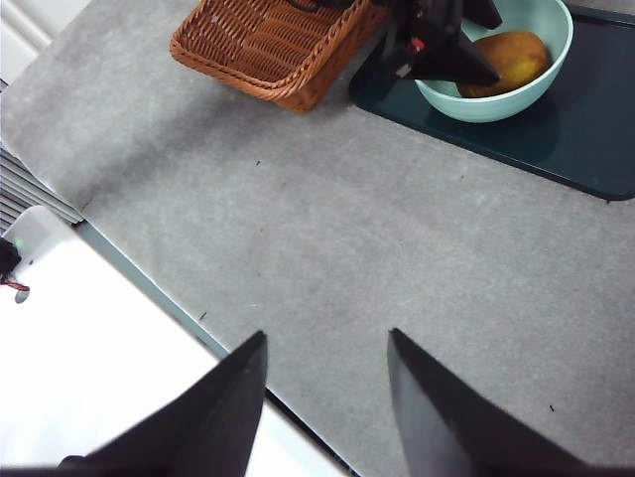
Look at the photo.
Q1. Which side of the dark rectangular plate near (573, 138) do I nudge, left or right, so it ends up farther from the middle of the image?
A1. Left.

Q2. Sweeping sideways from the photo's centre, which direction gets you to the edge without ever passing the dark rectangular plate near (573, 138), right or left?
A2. Left.

